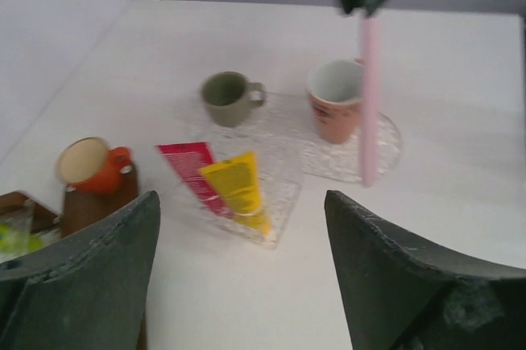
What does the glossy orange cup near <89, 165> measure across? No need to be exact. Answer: 7 cm.
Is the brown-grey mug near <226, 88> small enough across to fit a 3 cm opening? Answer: No.
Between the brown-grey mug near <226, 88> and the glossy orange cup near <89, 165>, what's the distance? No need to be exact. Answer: 20 cm.
